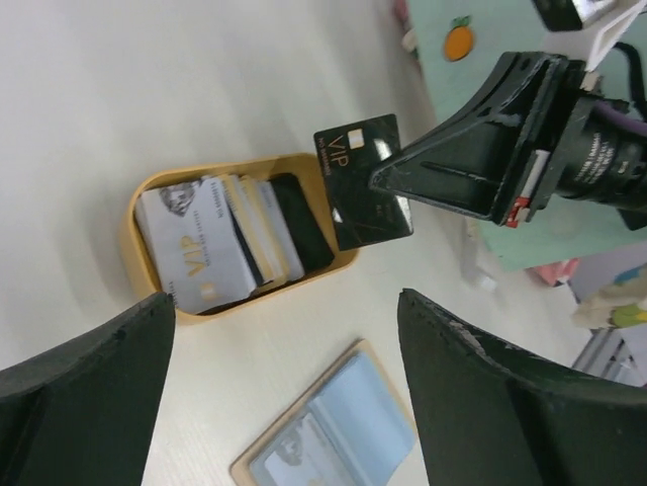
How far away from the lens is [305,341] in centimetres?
35.6

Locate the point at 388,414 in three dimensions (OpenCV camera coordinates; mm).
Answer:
(55, 146, 376)

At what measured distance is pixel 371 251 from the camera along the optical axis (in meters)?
0.43

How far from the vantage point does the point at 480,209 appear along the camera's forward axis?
11.30 inches

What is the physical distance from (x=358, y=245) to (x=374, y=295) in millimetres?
128

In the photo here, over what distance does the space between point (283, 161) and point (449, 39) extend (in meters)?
0.23

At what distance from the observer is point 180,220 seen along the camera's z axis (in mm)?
284

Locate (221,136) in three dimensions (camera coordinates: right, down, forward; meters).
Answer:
(-0.086, -0.090, 0.362)

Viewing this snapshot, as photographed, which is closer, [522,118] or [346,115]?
[522,118]

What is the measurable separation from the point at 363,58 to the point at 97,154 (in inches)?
13.39

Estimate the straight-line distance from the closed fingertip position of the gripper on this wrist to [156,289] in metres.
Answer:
0.16

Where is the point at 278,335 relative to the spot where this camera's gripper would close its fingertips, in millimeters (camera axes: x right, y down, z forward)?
(-22, 54, 193)

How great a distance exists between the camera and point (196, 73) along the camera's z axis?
36.5 cm

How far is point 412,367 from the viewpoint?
0.425 ft

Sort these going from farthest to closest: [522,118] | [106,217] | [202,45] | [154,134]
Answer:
[202,45]
[154,134]
[106,217]
[522,118]

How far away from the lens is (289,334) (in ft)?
1.14

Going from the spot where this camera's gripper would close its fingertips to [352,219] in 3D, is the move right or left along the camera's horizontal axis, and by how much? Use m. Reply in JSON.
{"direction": "right", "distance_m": 0.032}

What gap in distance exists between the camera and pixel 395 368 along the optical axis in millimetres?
408

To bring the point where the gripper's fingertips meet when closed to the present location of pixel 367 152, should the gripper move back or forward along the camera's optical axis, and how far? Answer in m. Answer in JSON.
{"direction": "forward", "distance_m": 0.137}

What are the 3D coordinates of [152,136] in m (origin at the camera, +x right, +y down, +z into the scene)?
(-0.131, -0.081, 0.323)

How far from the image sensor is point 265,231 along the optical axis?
1.091ft

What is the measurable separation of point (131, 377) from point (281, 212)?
265 mm

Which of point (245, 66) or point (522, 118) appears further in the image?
point (245, 66)

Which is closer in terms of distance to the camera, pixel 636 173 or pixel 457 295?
pixel 636 173

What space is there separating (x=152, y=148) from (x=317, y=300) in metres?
0.18

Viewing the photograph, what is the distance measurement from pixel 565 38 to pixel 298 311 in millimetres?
258

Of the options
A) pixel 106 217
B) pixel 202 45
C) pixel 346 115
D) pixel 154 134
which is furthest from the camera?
pixel 346 115
